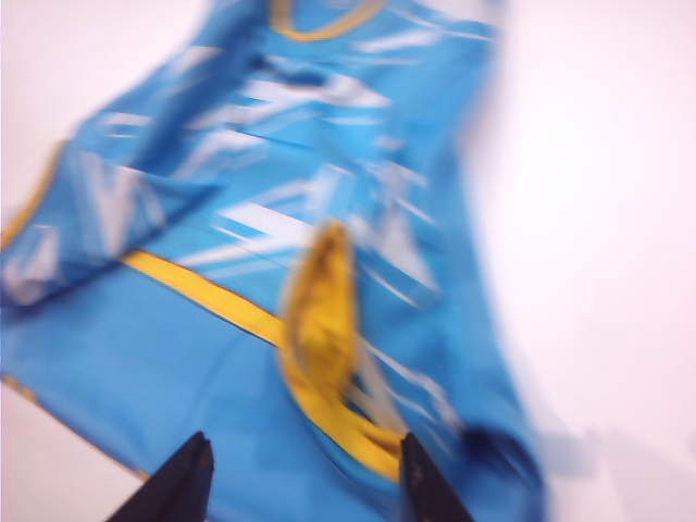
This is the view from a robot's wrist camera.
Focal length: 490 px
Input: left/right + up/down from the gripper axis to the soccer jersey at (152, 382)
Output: 12.4 cm to the left; 15.3 cm down
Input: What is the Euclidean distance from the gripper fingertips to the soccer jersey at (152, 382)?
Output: 25.8 cm
